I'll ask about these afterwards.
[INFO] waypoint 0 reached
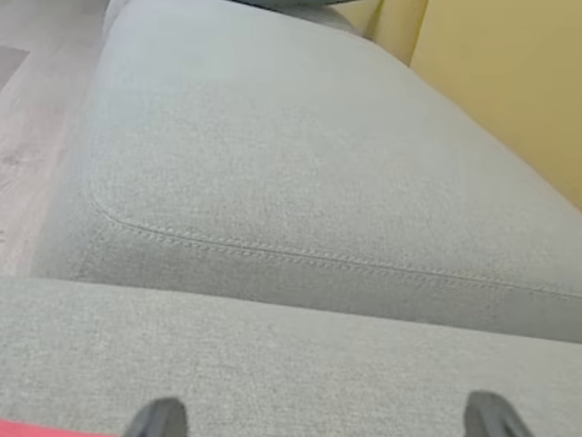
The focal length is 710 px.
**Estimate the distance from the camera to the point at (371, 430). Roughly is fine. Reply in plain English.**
Looking through the camera, the point at (371, 430) is about 11 inches away.

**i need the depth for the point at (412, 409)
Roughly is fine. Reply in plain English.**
The camera is separated from the point at (412, 409) by 12 inches.

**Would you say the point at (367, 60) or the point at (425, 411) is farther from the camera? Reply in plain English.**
Of the point at (367, 60) and the point at (425, 411), the one sitting further away is the point at (367, 60).

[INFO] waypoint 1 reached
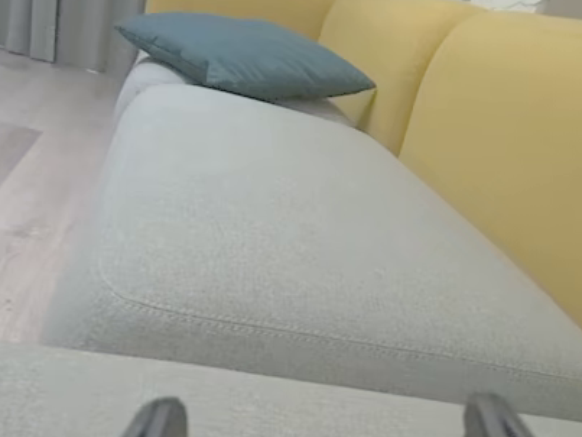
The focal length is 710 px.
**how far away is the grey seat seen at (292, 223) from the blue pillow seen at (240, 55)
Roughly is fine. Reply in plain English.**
A string stretched from the blue pillow seen at (240, 55) to the grey seat seen at (292, 223) would measure 39 inches.

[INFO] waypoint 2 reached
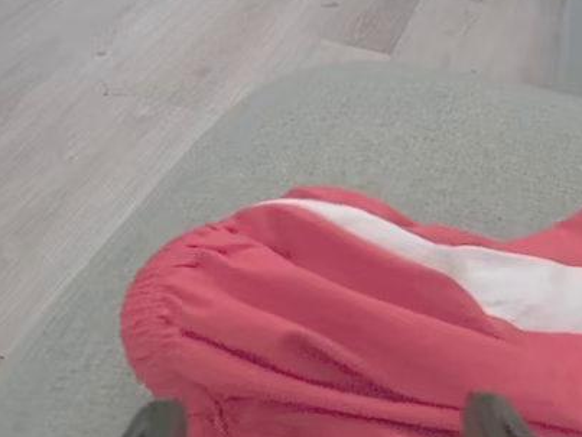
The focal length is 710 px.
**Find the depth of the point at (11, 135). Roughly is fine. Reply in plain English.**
In this image, the depth of the point at (11, 135) is roughly 39 inches.

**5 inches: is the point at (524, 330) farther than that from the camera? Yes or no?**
Yes

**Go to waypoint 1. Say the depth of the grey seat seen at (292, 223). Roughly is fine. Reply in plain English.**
The grey seat seen at (292, 223) is at a depth of 30 inches.

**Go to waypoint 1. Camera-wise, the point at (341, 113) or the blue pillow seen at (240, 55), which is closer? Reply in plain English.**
Checking the point at (341, 113) against the blue pillow seen at (240, 55), the one with less depth is the blue pillow seen at (240, 55).

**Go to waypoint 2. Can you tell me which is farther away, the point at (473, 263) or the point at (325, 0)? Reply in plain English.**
Checking the point at (473, 263) against the point at (325, 0), the farther from the camera turns out to be the point at (325, 0).

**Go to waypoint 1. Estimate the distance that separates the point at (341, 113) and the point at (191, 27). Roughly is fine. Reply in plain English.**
The estimated distance from the point at (191, 27) to the point at (341, 113) is 17 inches.

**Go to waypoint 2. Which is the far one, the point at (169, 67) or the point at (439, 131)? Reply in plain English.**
As for the point at (169, 67) and the point at (439, 131), the farther away is the point at (169, 67).

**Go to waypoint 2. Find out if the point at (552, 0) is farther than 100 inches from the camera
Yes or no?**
No

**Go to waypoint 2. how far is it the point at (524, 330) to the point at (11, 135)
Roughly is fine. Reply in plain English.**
The distance from the point at (524, 330) to the point at (11, 135) is 36 inches.

